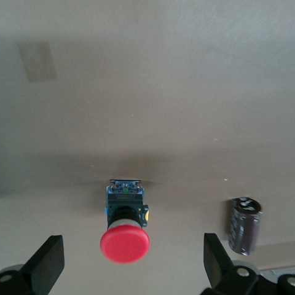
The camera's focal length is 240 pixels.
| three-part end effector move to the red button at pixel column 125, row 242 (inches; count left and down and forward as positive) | 0.4, 0.5, 0.9 |
